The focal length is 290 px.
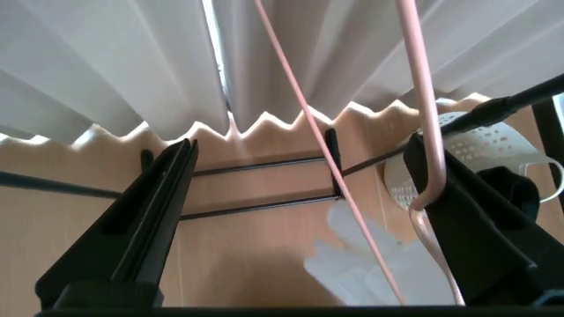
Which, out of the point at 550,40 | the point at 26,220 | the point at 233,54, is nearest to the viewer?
the point at 233,54

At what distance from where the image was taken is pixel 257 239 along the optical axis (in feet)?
3.708

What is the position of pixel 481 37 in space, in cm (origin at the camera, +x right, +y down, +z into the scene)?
(50.0, -29.9, 70.3)

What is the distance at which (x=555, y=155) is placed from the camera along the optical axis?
1.271 metres

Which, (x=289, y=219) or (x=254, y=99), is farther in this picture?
(x=289, y=219)

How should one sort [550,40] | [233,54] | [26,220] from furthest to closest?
[26,220], [550,40], [233,54]

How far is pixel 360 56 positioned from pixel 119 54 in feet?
1.884

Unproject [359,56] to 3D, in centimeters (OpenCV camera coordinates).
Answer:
(21.4, -26.9, 76.0)

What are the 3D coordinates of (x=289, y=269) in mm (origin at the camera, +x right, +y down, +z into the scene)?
(40, 433, 1113)

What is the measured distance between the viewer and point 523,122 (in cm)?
133.1

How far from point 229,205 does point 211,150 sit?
0.243 meters

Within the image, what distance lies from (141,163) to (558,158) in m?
1.781

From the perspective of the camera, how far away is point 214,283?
1.076 metres

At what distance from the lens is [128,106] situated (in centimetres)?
95.0

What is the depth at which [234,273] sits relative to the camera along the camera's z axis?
1.092 metres

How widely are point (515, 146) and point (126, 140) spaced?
1451mm

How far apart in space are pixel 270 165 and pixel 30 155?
0.949 meters

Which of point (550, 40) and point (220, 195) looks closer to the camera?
point (550, 40)

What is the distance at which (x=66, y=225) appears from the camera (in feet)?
3.543

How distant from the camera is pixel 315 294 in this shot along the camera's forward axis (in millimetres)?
1100

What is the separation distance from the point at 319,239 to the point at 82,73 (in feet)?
3.087

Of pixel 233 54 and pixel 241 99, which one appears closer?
pixel 233 54

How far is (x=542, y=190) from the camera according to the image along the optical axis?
1.266 m
